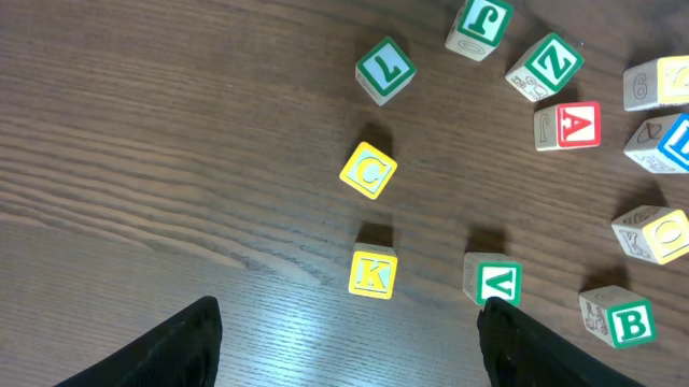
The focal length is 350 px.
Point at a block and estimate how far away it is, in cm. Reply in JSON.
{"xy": [549, 65], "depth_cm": 23.0}
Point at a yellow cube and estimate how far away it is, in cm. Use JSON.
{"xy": [367, 172], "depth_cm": 23.5}
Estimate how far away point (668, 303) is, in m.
0.27
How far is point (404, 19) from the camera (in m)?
0.26
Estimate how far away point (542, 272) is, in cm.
26.8
